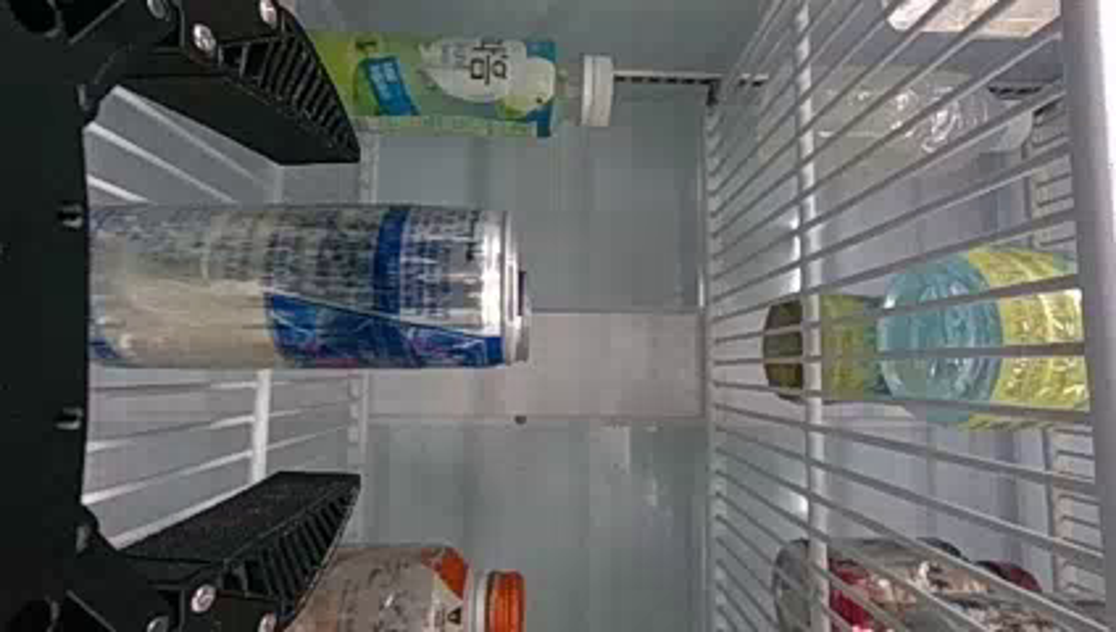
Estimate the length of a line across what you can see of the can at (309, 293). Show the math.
Physical size ~ 5.0 cm
Edge pixels: (309, 206), (309, 367)
Size in pixels = 367 - 206 = 161 px
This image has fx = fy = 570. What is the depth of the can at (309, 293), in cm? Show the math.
Depth = focal length * physical size / size in pixels = 570 * 5.0 / 161 = 17.7 cm
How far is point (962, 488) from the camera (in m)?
0.483
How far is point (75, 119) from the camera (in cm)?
8.3
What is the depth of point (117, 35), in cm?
9.5
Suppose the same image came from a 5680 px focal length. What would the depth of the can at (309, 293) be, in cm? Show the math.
Depth = focal length * physical size / size in pixels = 5680 * 5.0 / 161 = 176.4 cm
